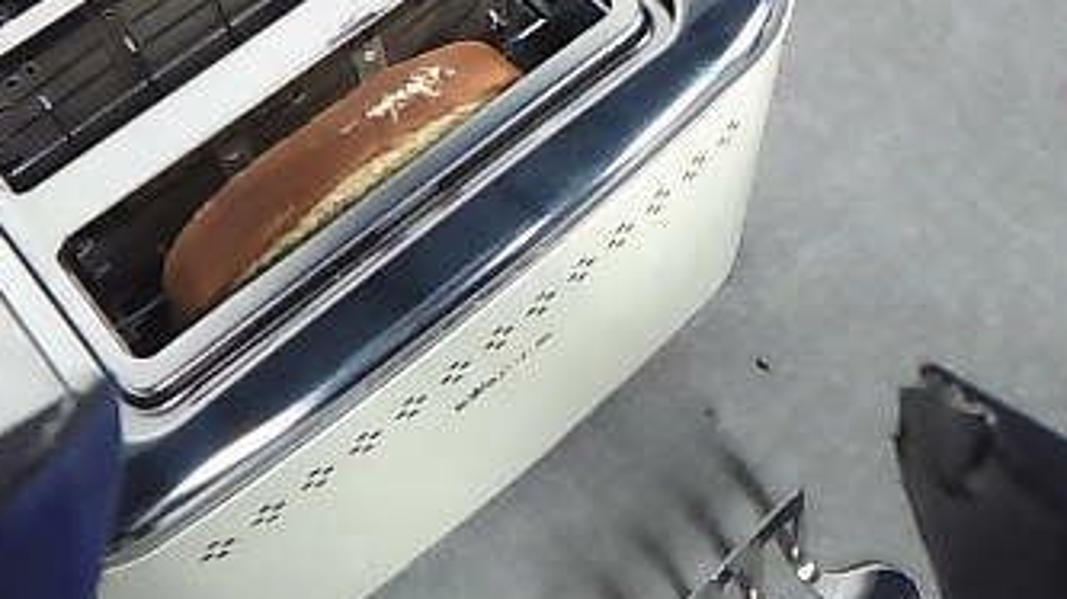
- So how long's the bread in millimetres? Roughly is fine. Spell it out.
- Ninety-six millimetres.
